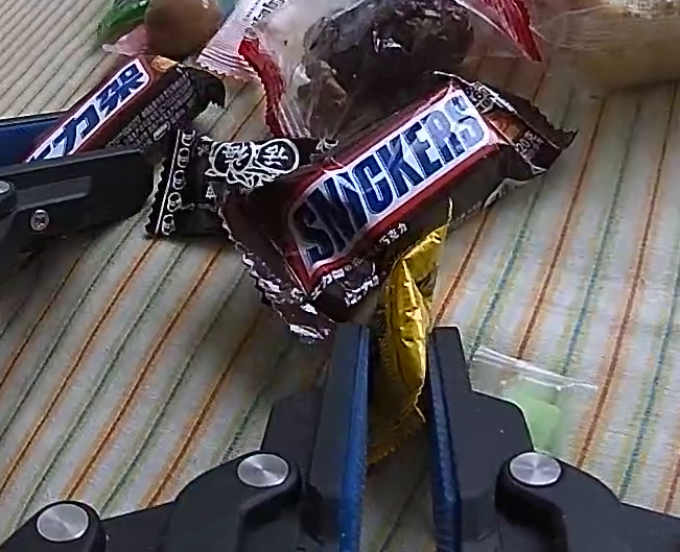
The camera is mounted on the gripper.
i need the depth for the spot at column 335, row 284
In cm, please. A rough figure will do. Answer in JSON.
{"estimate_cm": 13}
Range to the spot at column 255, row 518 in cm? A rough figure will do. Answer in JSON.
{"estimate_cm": 8}
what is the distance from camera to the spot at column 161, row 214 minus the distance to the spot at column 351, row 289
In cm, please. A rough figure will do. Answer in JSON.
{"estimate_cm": 3}
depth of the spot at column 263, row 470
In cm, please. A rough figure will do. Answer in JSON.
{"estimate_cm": 8}
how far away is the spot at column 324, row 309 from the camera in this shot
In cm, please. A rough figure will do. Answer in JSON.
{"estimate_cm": 13}
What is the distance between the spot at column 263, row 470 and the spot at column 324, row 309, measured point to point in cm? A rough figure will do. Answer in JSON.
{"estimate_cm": 5}
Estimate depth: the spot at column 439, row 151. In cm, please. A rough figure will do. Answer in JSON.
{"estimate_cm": 14}
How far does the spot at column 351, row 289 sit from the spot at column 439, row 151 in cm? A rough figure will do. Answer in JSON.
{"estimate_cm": 4}
